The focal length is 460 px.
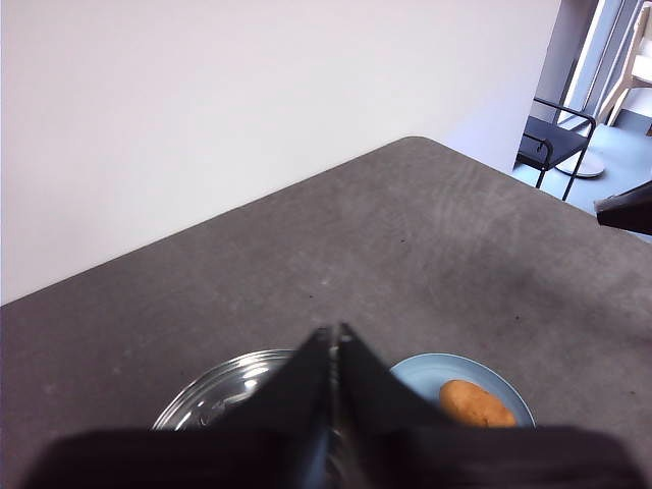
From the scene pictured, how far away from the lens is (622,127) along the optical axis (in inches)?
123.58

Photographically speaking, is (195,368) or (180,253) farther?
(180,253)

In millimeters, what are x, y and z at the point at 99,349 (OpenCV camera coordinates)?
(-333, 149, 661)

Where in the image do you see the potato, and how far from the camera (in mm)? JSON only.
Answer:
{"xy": [476, 404], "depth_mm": 544}

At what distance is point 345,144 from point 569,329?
61.2 cm

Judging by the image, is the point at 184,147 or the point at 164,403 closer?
the point at 164,403

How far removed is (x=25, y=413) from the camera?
58.5 cm

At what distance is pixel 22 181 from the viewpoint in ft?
2.139

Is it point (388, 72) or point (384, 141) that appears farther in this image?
point (384, 141)

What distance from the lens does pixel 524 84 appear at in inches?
59.53

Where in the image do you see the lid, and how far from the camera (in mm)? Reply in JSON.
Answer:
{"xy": [220, 392], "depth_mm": 469}

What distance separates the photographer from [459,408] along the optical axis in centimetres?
55.0

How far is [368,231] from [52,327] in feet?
1.790

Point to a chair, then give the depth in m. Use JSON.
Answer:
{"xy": [555, 138], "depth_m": 2.058}

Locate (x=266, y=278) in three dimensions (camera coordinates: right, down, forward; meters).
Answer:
(-0.114, 0.057, 0.780)

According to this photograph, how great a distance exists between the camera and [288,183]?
1.014m

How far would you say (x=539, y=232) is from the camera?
90.4 cm

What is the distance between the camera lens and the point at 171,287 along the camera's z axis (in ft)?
2.486

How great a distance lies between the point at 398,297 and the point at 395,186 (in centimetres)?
34.2

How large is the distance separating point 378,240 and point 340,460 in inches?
18.41
